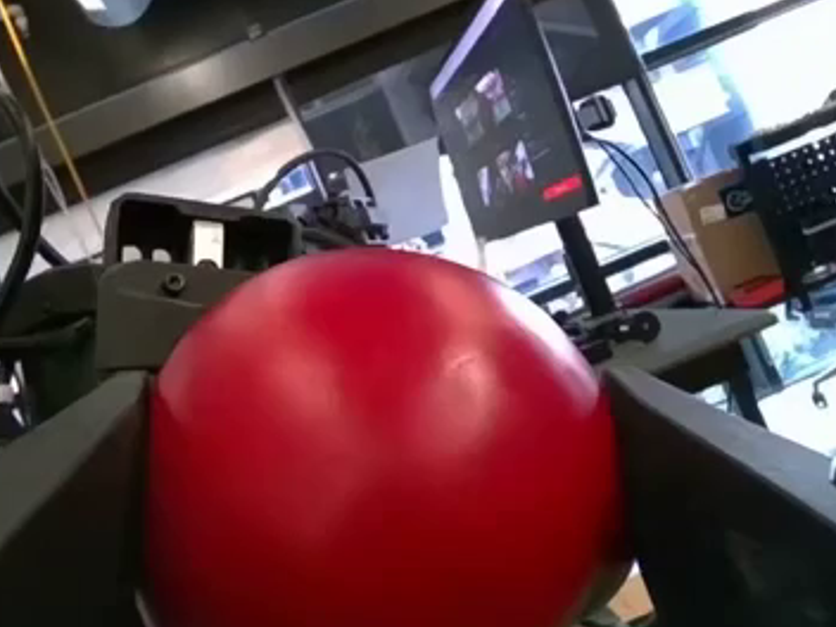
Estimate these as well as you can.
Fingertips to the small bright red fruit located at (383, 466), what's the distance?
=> 2.5 centimeters.
